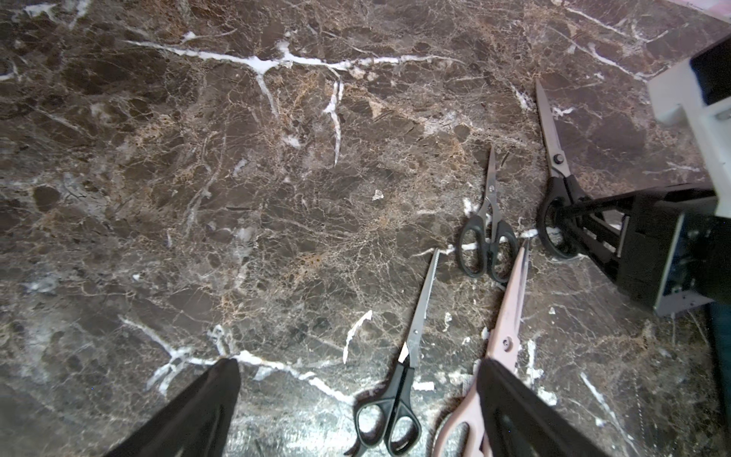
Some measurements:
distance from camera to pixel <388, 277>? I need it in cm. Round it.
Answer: It's roughly 21 cm from the lens.
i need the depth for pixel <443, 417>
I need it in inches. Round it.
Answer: Pixel <443, 417> sits about 8 in away.
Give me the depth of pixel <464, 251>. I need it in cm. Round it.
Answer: It's about 23 cm away.
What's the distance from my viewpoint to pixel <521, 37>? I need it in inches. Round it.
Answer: The camera is 11 in from pixel <521, 37>.
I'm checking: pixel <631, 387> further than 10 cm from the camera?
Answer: yes
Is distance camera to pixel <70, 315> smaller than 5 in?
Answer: no
